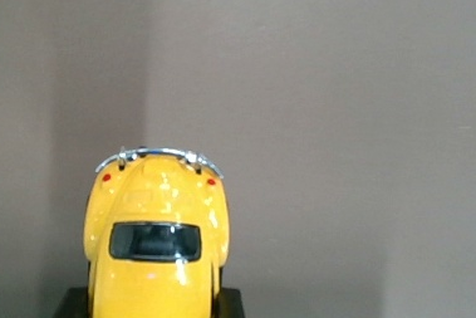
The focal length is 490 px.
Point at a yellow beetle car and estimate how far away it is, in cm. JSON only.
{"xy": [157, 216], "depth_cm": 13.9}
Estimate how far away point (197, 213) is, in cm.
14.3
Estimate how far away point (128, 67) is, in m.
0.260
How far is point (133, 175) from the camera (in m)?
0.148
